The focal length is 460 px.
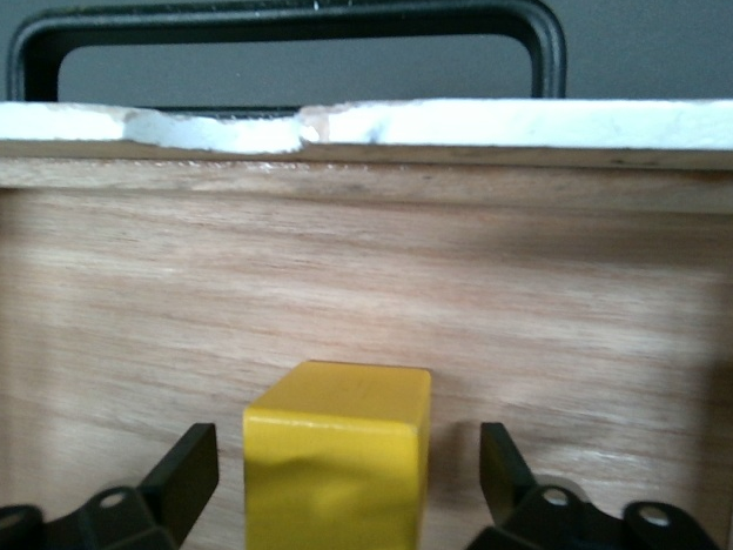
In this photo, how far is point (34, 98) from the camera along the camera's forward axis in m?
0.145

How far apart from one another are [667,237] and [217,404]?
18.0 centimetres

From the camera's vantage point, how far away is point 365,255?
0.171 metres

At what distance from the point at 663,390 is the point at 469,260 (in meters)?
0.084

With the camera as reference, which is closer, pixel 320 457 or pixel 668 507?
pixel 668 507

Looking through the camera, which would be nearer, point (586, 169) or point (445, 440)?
point (586, 169)

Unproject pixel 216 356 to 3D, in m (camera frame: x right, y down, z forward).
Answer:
(-0.061, 0.033, 0.184)

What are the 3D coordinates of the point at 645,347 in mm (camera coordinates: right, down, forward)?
(100, 26, 161)

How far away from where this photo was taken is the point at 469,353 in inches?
6.70

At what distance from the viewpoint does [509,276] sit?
0.164 meters

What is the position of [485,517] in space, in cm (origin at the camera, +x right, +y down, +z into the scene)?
(4.7, 9.5, 17.6)

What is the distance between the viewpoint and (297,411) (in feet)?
0.418

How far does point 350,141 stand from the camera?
4.05 inches

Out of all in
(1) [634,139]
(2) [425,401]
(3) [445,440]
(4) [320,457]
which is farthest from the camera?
(3) [445,440]

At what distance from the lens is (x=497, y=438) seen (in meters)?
0.133

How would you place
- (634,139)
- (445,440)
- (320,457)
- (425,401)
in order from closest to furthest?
(634,139), (320,457), (425,401), (445,440)

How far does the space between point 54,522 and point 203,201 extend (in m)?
0.112

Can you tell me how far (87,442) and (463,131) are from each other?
0.205m

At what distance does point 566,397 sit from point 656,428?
0.110 feet

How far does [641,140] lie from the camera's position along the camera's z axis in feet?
0.300

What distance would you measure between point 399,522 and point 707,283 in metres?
0.130

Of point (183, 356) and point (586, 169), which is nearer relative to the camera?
point (586, 169)

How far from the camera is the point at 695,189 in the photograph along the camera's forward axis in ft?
0.409
